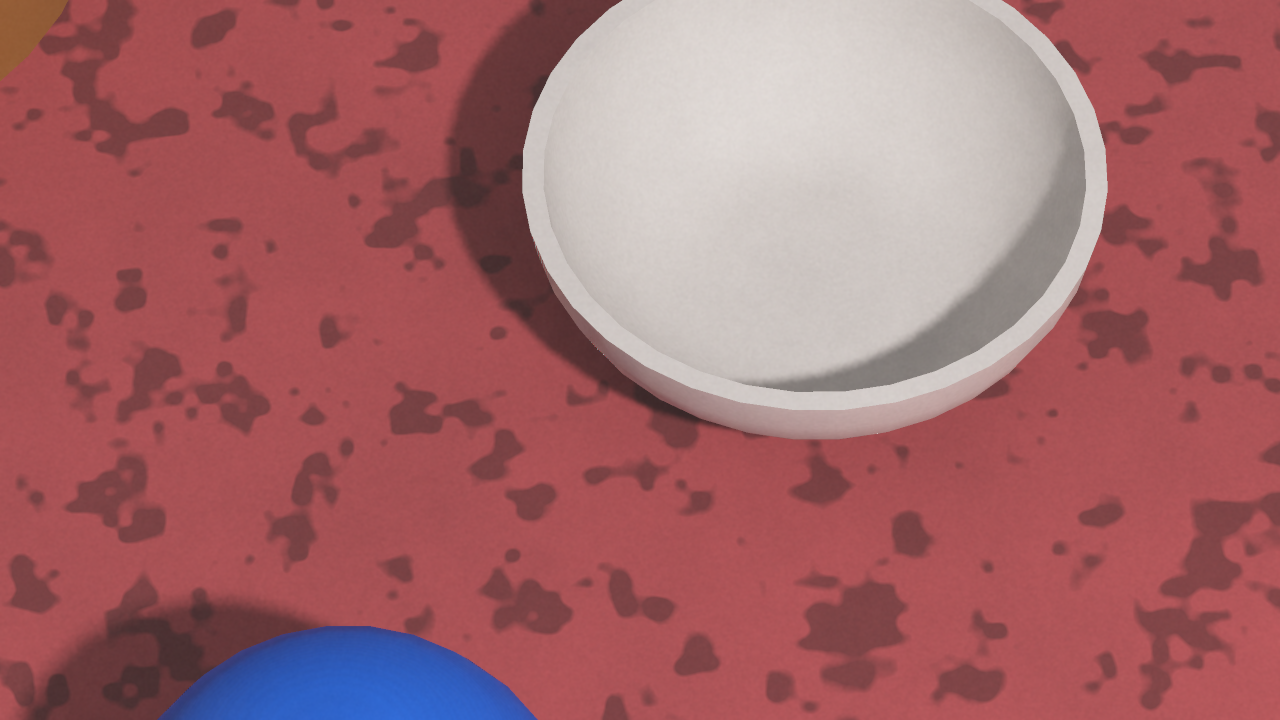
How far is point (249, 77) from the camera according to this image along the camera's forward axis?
0.801 meters

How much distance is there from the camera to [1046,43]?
76.7 cm

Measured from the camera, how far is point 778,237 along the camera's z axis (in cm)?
77.8

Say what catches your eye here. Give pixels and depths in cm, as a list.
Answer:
- bowl (814, 203): 78.2 cm

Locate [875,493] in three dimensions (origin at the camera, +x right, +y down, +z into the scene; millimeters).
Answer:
(33, 19, 757)

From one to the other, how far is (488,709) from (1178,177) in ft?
0.544

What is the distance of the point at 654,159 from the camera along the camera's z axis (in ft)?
2.562

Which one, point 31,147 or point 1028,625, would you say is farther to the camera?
point 31,147

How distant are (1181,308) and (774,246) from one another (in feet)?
0.194

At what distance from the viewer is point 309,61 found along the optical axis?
2.634ft

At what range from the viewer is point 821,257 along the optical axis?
776 mm

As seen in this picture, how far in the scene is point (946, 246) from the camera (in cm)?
77.7

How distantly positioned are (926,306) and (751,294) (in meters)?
0.025

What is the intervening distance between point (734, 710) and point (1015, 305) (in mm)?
73

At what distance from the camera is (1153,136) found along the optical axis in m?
0.793

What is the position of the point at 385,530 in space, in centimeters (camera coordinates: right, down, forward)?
(-3.6, 2.4, 75.4)
